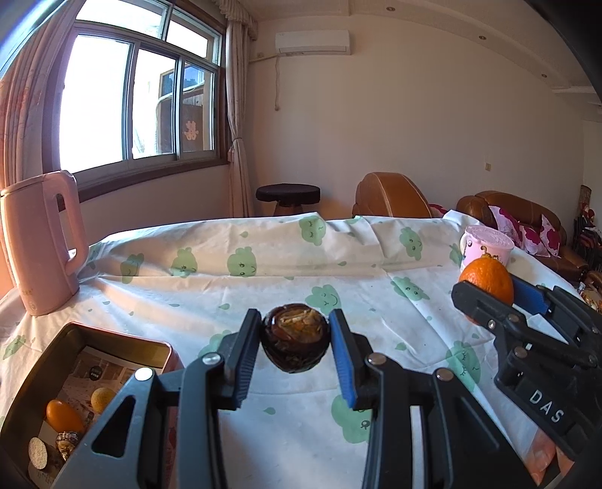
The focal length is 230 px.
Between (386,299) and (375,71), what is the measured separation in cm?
256.1

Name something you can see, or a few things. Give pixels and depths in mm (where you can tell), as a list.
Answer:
- metal tin (35,372)
- dark brown round fruit (295,337): 102 mm
- dark stool (288,196): 1928 mm
- small orange fruit (63,416)
- pink kettle (41,241)

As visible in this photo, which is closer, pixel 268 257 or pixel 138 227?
pixel 268 257

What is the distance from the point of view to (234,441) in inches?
4.73

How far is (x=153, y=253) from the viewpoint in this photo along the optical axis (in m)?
0.323

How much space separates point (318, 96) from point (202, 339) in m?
2.503

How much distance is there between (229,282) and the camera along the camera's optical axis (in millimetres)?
306

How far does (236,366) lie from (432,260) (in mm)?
394

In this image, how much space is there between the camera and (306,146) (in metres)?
2.221

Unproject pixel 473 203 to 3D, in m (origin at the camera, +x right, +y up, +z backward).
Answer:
(1.831, 0.552, -1.787)

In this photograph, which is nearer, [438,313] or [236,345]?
[236,345]

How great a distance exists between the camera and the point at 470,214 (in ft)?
5.852

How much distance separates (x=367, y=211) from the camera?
1.656 m

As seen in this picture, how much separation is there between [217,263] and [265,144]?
2322 millimetres

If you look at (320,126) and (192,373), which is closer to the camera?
(192,373)

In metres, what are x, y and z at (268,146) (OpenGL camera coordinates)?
(-0.283, 1.210, -2.285)

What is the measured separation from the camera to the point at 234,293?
0.287m

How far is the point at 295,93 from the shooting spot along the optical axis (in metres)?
1.987
